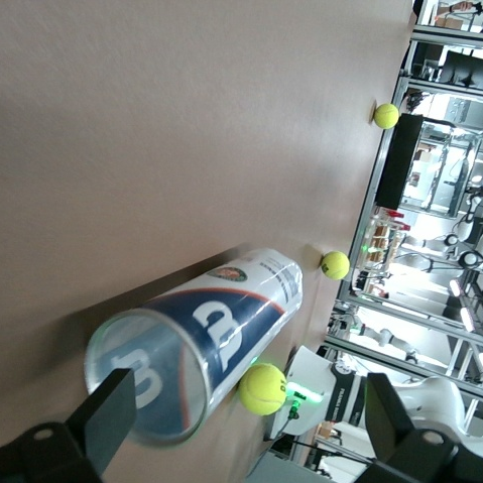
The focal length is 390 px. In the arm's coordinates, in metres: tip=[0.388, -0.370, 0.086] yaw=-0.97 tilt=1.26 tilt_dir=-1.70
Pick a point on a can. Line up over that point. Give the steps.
Can: at (193, 340)
Where the gripper would land: (72, 321)
Gap right in the picture: about 0.020 m
Gap up in the picture: about -0.014 m
Picture right, in the arm's axes = (cos(yaw), sin(yaw)) = (cos(-0.97), sin(-0.97)) = (0.565, -0.825)
Picture up, in the arm's axes = (-sin(yaw), cos(yaw)) = (0.825, 0.565)
Move = gap right * picture right + gap up * picture up = 0.020 * (0.565, -0.825) + (-0.014) * (0.825, 0.565) = (0.000, -0.024) m
Goal = tip + move = (0.388, -0.370) + (0.000, -0.024) = (0.388, -0.394) m
Distance to move = sqrt(0.000^2 + (-0.024)^2) = 0.024 m
Lined up already (within 0.02 m)? 0.024 >= 0.02, so no
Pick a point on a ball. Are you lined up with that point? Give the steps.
Ball: at (262, 385)
Where the gripper would land: (72, 321)
Gap right in the picture: about 0.148 m
Gap up in the picture: about -0.334 m
Picture right, in the arm's axes = (cos(yaw), sin(yaw)) = (cos(-0.97), sin(-0.97)) = (0.565, -0.825)
Picture up, in the arm's axes = (-sin(yaw), cos(yaw)) = (0.825, 0.565)
Move = gap right * picture right + gap up * picture up = 0.148 * (0.565, -0.825) + (-0.334) * (0.825, 0.565) = (-0.192, -0.311) m
Goal = tip + move = (0.388, -0.370) + (-0.192, -0.311) = (0.196, -0.681) m
Distance to move = sqrt((-0.192)^2 + (-0.311)^2) = 0.365 m
Lined up (within 0.02 m)? 0.365 >= 0.02, so no
